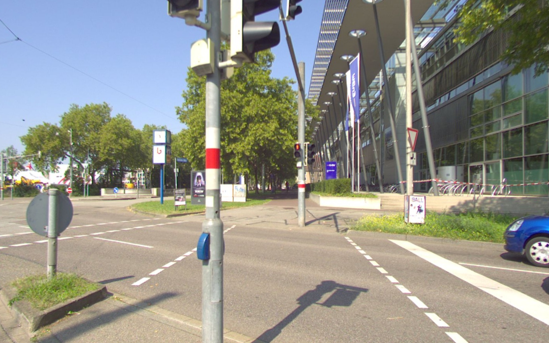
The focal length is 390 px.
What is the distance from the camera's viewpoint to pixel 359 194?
27870 mm

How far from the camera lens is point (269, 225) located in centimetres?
1621

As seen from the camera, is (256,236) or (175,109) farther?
(175,109)

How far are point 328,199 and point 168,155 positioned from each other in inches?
475

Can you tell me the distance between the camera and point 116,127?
69162mm

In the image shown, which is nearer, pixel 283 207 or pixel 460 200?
pixel 460 200

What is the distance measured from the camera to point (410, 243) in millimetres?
11278

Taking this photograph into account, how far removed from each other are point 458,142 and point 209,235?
100ft

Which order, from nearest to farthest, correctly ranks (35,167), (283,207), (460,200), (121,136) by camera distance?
(460,200)
(283,207)
(35,167)
(121,136)

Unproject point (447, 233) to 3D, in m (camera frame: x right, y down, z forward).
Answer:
(4.94, 1.71, 11.24)

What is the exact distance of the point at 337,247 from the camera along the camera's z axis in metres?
10.4

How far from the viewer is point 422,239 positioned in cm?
1146

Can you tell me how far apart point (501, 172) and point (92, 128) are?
66.0 meters

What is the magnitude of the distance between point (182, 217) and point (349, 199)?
10958 millimetres

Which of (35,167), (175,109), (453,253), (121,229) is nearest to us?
(453,253)

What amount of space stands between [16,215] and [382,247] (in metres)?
18.7

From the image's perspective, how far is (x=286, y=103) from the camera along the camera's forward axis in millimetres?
40934

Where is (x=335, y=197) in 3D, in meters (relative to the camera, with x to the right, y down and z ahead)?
(4.11, 1.66, 26.25)

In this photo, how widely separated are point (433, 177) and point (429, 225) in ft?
105

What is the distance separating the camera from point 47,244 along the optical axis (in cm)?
1010

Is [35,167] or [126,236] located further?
[35,167]

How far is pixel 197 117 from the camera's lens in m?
36.1

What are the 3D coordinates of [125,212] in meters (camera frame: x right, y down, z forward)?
(-9.60, 2.57, 24.76)
